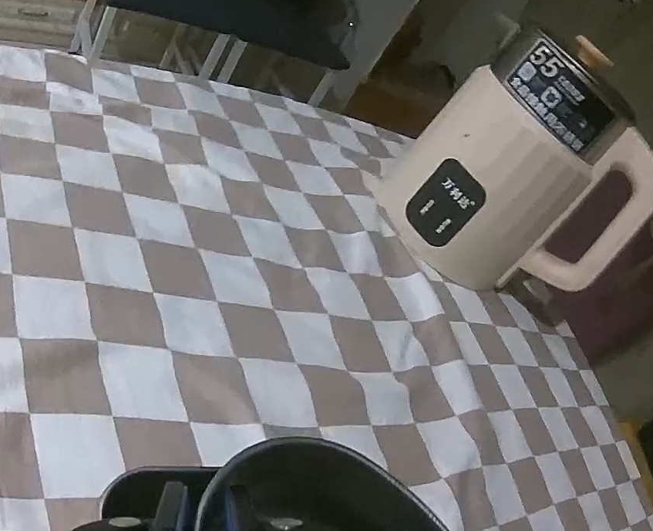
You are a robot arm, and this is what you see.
Input: The spot at pixel x=370, y=343 and the spot at pixel x=10, y=189: distance? (Unit: centimetres)
Output: About 25cm
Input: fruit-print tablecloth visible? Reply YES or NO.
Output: NO
Input: Work out which of the spot at pixel x=459, y=222 and the spot at pixel x=219, y=439 is closer to the camera.
Output: The spot at pixel x=219, y=439
Input: Point to a checked cloth.
Output: x=57, y=231
